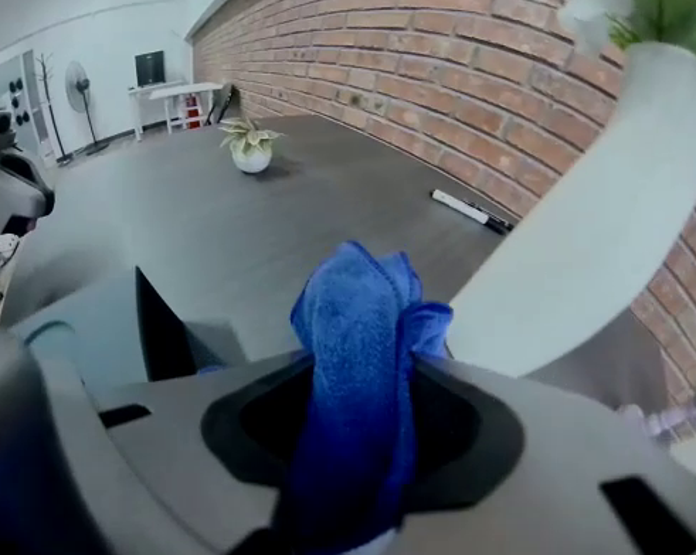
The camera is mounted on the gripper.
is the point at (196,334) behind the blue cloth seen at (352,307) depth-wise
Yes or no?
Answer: Yes
